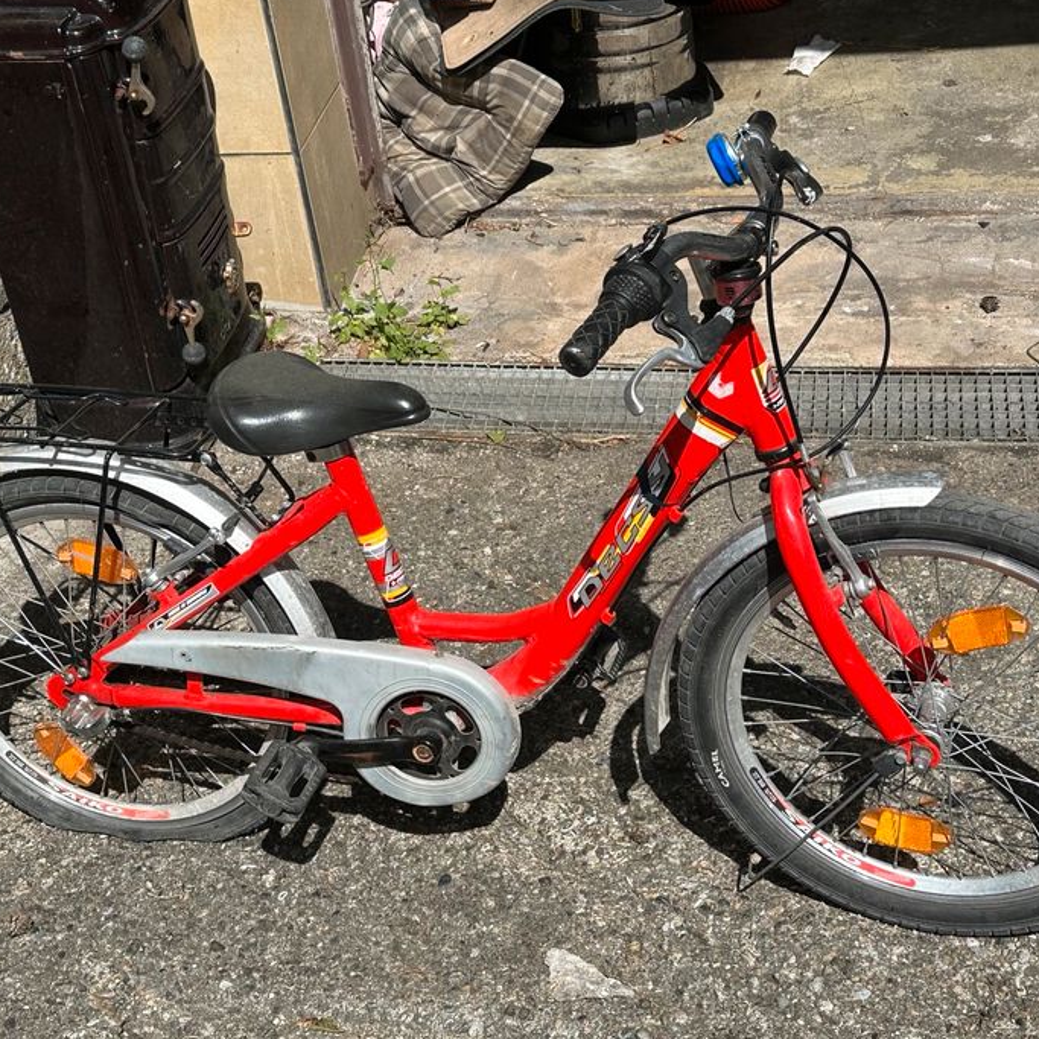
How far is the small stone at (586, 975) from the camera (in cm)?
297.1
